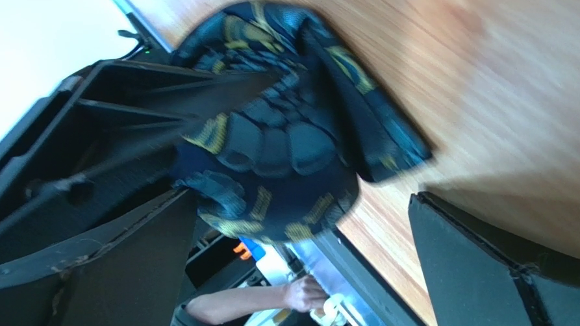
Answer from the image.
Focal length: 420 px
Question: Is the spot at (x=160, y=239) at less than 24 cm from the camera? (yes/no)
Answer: yes

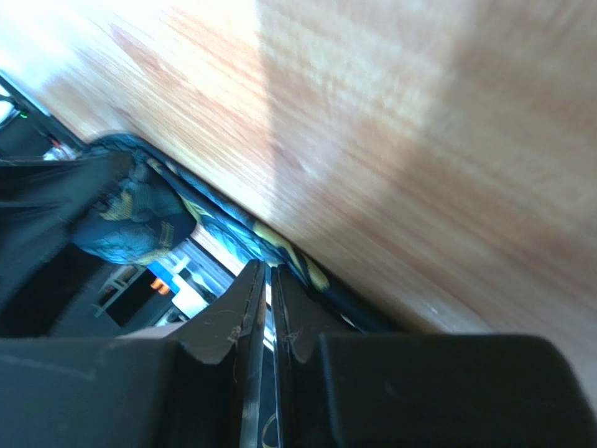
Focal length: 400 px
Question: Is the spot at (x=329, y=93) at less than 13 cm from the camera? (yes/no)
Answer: yes

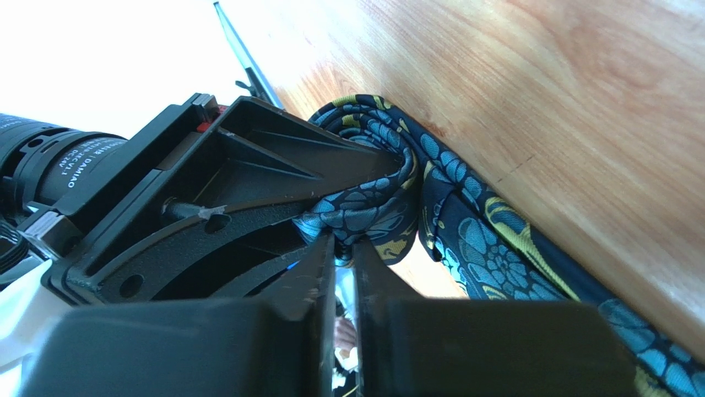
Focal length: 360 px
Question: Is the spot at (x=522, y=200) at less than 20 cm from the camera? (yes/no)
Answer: yes

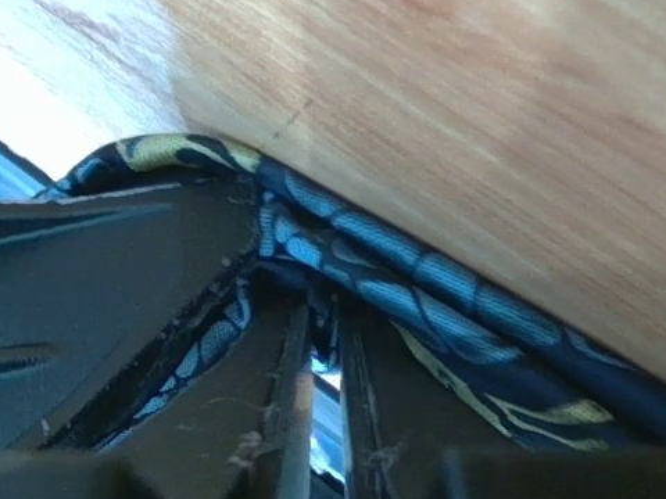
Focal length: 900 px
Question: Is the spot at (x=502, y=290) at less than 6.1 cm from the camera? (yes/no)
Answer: no

